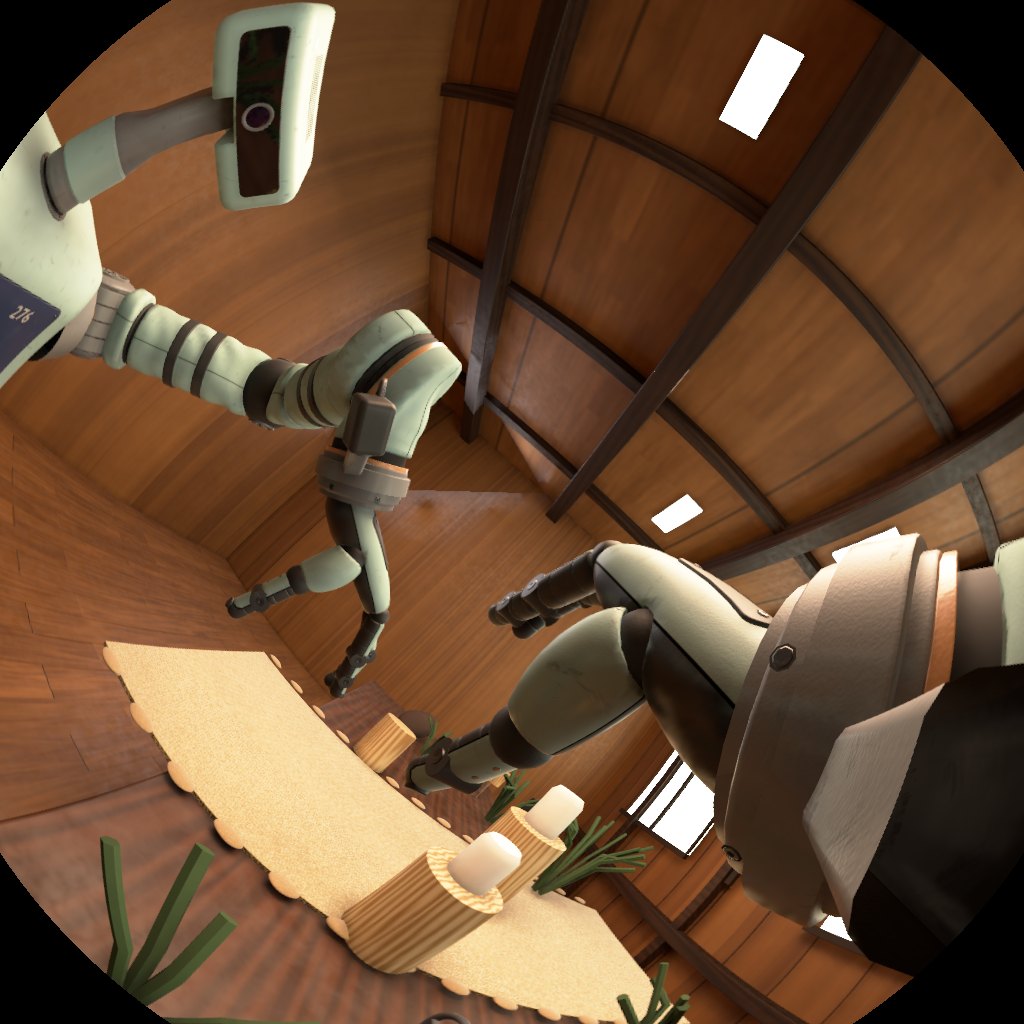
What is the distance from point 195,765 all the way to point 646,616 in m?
0.73

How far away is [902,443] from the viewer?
1142 mm

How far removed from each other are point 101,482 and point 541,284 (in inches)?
137.46

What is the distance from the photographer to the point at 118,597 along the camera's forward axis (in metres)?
1.15

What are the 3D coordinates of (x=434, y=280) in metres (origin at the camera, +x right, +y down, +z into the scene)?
(-0.722, -2.158, 2.943)

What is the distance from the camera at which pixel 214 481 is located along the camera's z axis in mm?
2559

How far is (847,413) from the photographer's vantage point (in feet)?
4.41

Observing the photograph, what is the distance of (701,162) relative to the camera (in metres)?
1.01

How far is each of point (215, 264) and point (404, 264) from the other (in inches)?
65.10

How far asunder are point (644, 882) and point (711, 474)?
3.33 meters

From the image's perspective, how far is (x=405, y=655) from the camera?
3.45m

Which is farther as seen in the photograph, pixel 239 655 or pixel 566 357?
pixel 566 357

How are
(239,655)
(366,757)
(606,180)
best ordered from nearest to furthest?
(239,655) < (366,757) < (606,180)

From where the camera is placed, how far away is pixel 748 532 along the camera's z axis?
8.046 ft

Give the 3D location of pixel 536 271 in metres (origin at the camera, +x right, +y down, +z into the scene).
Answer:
(0.170, -1.671, 2.202)

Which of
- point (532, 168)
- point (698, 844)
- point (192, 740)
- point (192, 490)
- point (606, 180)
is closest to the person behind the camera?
point (192, 740)

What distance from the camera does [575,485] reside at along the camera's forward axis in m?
3.40

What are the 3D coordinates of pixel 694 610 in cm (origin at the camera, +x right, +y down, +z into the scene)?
(3.5, 1.9, 6.4)

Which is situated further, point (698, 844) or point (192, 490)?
point (192, 490)

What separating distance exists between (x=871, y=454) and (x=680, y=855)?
301.6 centimetres

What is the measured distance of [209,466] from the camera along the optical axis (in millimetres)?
2404

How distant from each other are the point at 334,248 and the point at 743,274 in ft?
8.36

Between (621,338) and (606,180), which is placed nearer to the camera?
(606,180)
